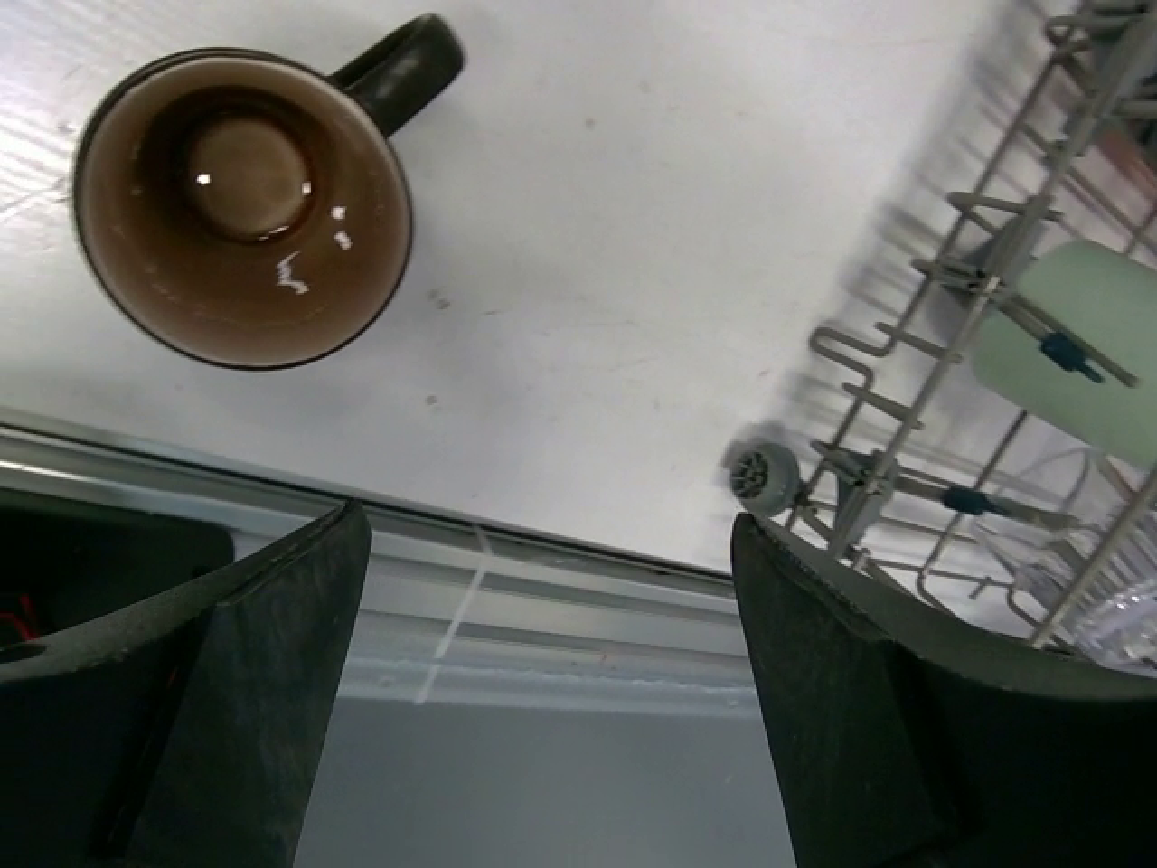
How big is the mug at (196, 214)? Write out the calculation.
Actual size ≈ 6.8 cm
Edge pixels: (78, 233), (405, 183)
Size in the image = √((405 - 78)² + (233 - 183)²) = 331 px
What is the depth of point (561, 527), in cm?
33.8
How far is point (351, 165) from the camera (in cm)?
17.3
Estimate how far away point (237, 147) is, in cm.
20.8
